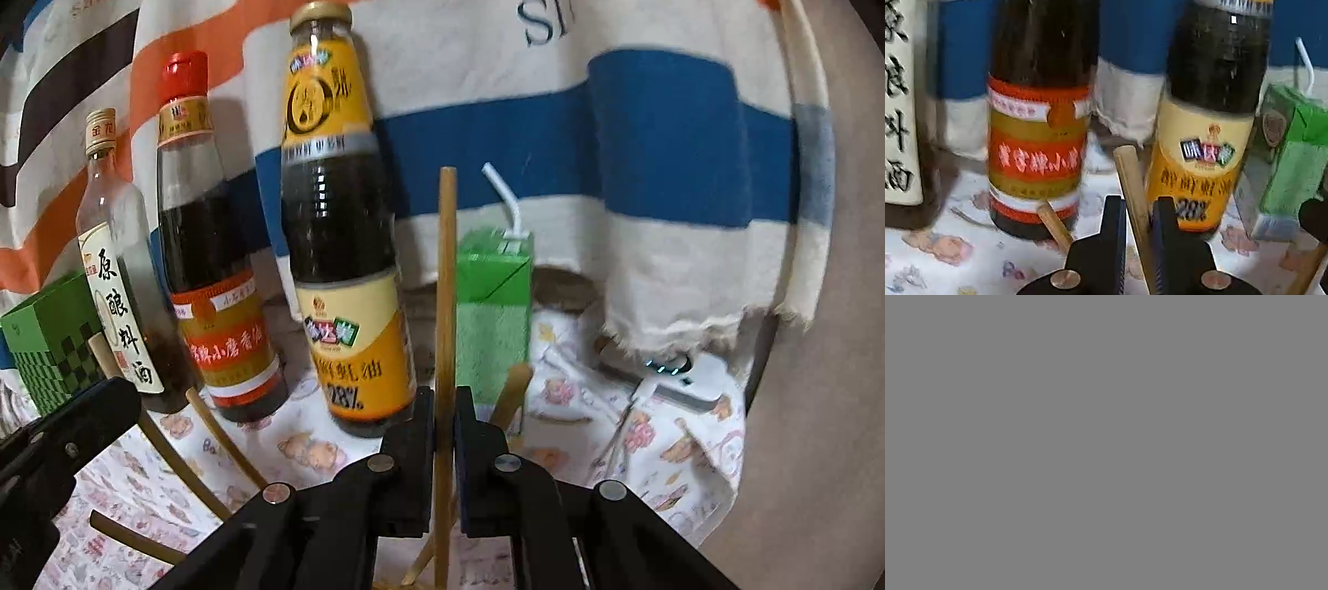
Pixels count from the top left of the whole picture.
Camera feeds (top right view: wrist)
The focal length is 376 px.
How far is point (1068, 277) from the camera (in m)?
0.078
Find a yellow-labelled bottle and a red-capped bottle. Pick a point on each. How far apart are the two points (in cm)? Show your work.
Yellow-labelled bottle: pixel (1214, 69), depth ≈ 20.5 cm
Red-capped bottle: pixel (1041, 69), depth ≈ 19.0 cm
Gap in the image plane ≈ 9.3 cm
Depth gap = 20.5 − 19.0 = 1.5 cm
Straight-line distance = √(gap in the image plane² + depth gap²) = √(9.3² + 1.5²) = 9.4 cm
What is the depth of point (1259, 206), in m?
0.257
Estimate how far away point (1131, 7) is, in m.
0.223
